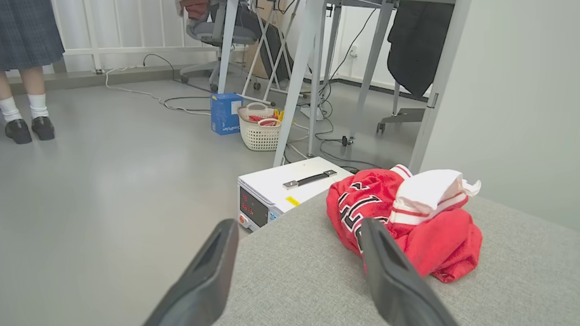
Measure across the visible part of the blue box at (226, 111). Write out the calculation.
Physical span ≈ 21.2 cm
Edges: (226, 93), (226, 134)
Span in pixels = 134 - 93 = 41 px
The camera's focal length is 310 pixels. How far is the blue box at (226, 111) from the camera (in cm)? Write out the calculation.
Depth = focal length * physical span / span in pixels = 310 * 21.2 / 41 = 160.3 cm
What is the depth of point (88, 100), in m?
2.225
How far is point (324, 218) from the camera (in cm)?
41.0
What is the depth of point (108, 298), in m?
0.733
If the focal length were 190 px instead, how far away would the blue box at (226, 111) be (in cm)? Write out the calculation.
Depth = focal length * physical span / span in pixels = 190 * 21.2 / 41 = 98.2 cm
